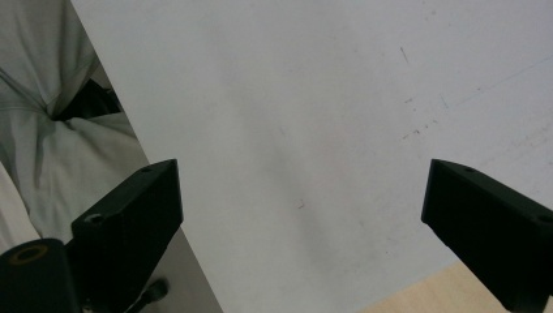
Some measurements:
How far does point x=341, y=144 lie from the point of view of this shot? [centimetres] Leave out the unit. 24.3
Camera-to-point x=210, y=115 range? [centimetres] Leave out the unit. 24.2
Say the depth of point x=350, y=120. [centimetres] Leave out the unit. 24.3
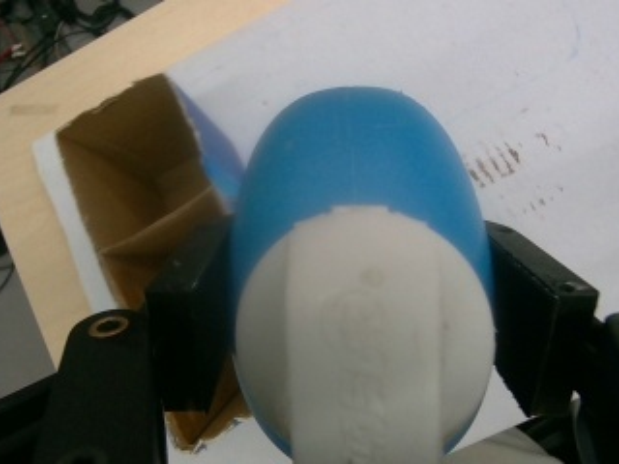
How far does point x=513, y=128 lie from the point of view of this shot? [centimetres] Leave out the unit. 42.9
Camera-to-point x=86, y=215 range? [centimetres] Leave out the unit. 30.6
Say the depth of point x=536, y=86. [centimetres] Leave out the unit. 43.0
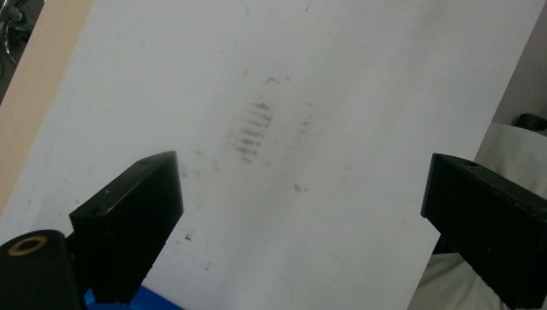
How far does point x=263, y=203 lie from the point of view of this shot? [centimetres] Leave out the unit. 32.8
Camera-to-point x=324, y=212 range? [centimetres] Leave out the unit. 31.9
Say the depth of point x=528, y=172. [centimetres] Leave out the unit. 40.2
